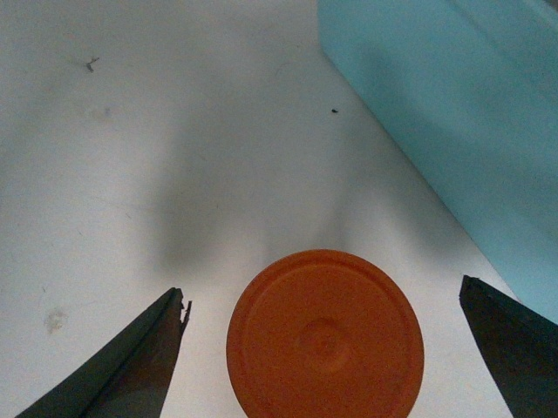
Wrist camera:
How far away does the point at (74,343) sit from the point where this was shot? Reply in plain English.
The range from the camera to the point at (74,343) is 15.7 cm.
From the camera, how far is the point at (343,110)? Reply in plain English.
Seen from the camera, the point at (343,110) lies at a depth of 20.1 cm.
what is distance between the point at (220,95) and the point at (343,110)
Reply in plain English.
As the crow flies, the point at (220,95) to the point at (343,110) is 7.3 cm.
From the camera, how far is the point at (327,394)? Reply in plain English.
In camera coordinates, the point at (327,394) has a depth of 7.8 cm.
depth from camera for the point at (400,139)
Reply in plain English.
Looking through the camera, the point at (400,139) is about 18.0 cm away.
